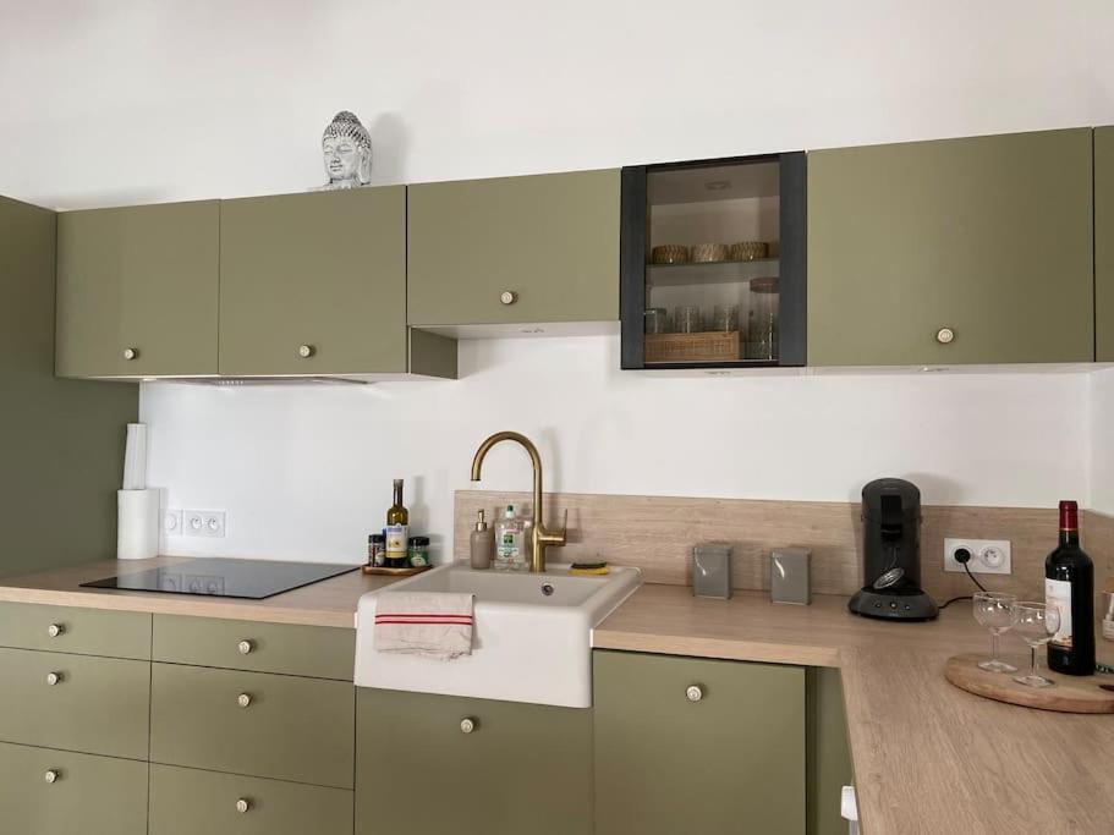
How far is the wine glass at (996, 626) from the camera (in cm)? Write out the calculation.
Edges: (993, 592), (994, 672)
Actual size ≈ 14.4 cm
Size in pixels = √((994 − 993)² + (672 − 592)²) = 80 px
Focal length ≈ 820 px
Distance from the camera = focal length × actual size ÷ size in pixels = 820 × 14.4 ÷ 80 = 147.6 cm
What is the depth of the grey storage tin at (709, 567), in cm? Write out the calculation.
Edges: (711, 541), (711, 598)
Actual size ≈ 15.0 cm
Size in pixels = 598 − 541 = 57 px
Distance from the camera = focal length × actual size ÷ size in pixels = 820 × 15.0 ÷ 57 = 215.8 cm
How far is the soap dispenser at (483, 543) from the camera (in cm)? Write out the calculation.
Edges: (482, 509), (481, 569)
Actual size ≈ 17.6 cm
Size in pixels = √((482 − 481)² + (569 − 509)²) = 60 px
Distance from the camera = focal length × actual size ÷ size in pixels = 820 × 17.6 ÷ 60 = 240.5 cm
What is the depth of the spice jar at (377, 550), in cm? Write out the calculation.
Edges: (376, 533), (376, 567)
Actual size ≈ 10.4 cm
Size in pixels = 567 − 533 = 34 px
Distance from the camera = focal length × actual size ÷ size in pixels = 820 × 10.4 ÷ 34 = 250.8 cm
